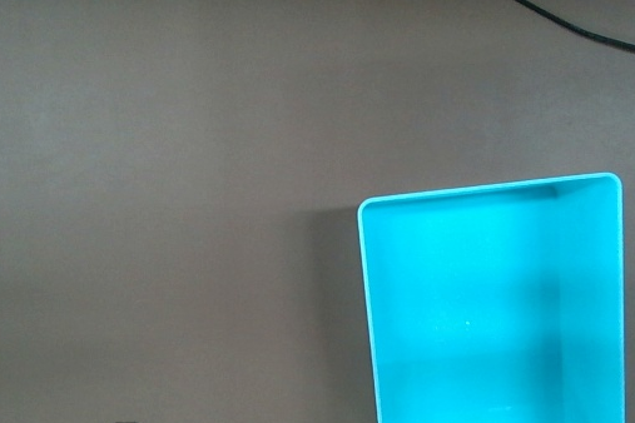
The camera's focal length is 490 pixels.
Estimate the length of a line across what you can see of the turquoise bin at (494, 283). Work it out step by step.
Real size: about 24.8 cm
Opposite edges: (372, 357), (623, 333)
Apparent size = sqrt((623 - 372)^2 + (357 - 333)^2) = 252 px
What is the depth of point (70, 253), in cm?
53.3
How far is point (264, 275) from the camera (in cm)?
53.7
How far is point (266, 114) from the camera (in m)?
0.515
